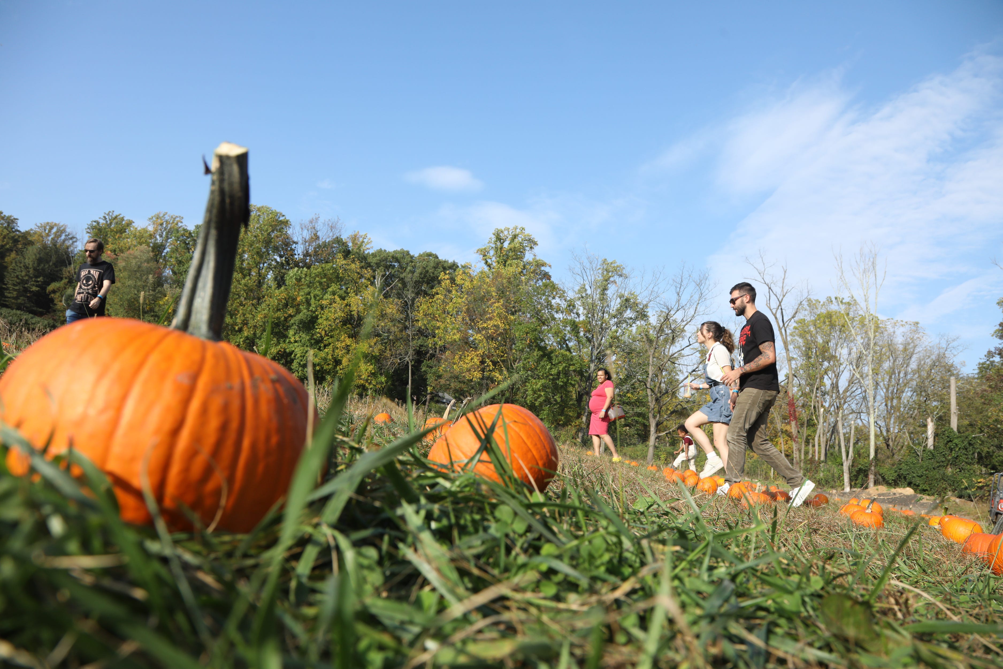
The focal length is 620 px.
(1) real length of the man in black t-shirt near column 755, row 399?
Solution: 5.7 ft
(2) Depth of the man in black t-shirt near column 755, row 399 from the viewer?
Solution: 15.3 ft
